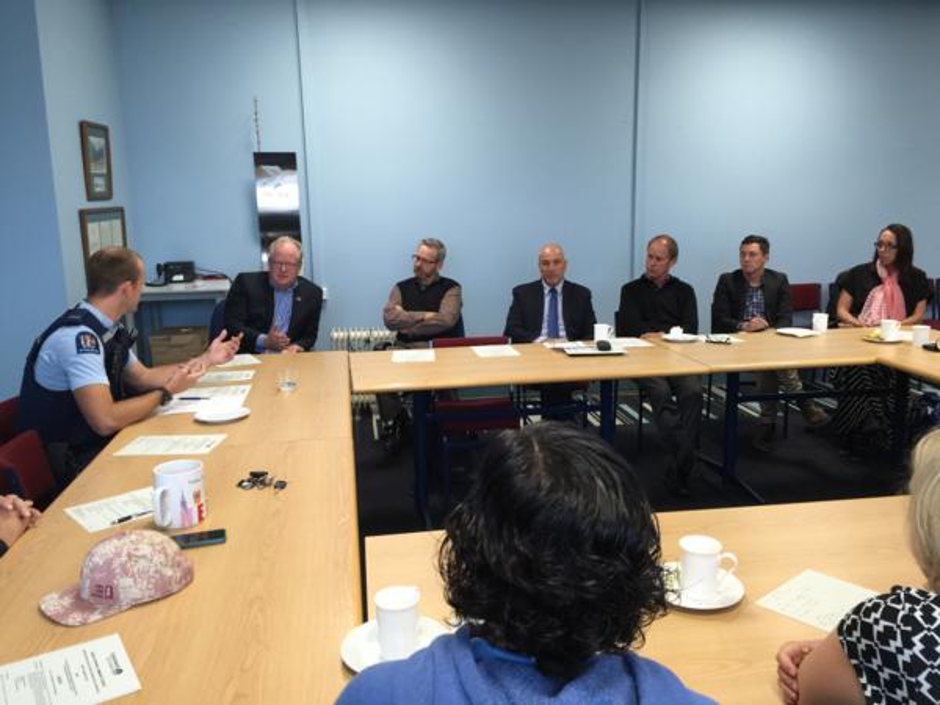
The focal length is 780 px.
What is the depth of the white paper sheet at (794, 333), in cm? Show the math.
Endpoints: (775, 330), (819, 334)
Physical span ≈ 23.9 cm
Span in pixels = √((819 − 775)² + (334 − 330)²) = 44 px
Distance from the camera = focal length × physical span ÷ span in pixels = 780 × 23.9 ÷ 44 = 423.7 cm
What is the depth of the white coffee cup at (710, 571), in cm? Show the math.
Endpoints: (700, 534), (700, 600)
Physical span ≈ 12.1 cm
Span in pixels = 600 − 534 = 66 px
Distance from the camera = focal length × physical span ÷ span in pixels = 780 × 12.1 ÷ 66 = 143.0 cm
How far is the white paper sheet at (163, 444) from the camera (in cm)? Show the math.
Endpoints: (121, 447), (220, 444)
Physical span ≈ 30.2 cm
Span in pixels = √((220 − 121)² + (447 − 444)²) = 99 px
Distance from the camera = focal length × physical span ÷ span in pixels = 780 × 30.2 ÷ 99 = 237.9 cm
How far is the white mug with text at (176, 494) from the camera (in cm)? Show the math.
Endpoints: (179, 459), (179, 530)
Physical span ≈ 15.8 cm
Span in pixels = 530 − 459 = 71 px
Distance from the camera = focal length × physical span ÷ span in pixels = 780 × 15.8 ÷ 71 = 173.6 cm
